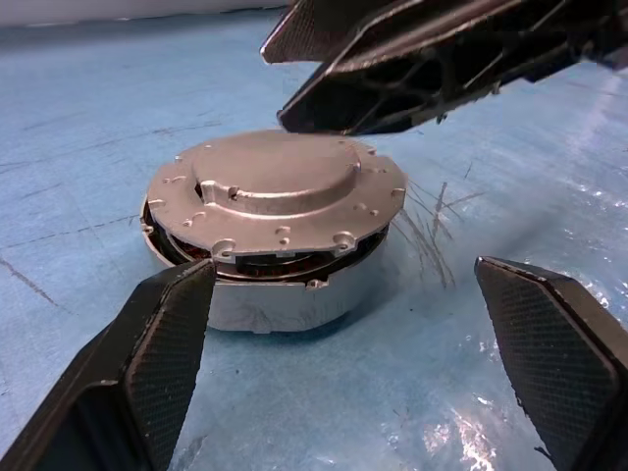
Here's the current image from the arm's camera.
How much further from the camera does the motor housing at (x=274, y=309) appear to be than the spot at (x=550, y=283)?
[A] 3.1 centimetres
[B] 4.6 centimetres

[B] 4.6 centimetres

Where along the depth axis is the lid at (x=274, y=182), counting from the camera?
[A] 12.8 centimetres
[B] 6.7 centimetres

[A] 12.8 centimetres

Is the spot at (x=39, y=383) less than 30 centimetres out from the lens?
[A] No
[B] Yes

[B] Yes

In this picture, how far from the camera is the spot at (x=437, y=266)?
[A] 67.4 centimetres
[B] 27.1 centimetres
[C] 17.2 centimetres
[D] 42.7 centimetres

[C] 17.2 centimetres

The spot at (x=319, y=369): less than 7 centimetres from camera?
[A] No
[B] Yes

[A] No

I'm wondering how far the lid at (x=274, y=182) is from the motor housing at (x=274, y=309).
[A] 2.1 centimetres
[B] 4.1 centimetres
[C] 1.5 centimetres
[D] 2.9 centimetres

[B] 4.1 centimetres

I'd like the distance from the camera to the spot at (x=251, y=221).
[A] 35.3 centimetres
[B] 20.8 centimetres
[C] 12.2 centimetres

[C] 12.2 centimetres

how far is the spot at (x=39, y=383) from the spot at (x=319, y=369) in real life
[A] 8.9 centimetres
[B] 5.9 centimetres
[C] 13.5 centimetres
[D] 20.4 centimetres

[A] 8.9 centimetres

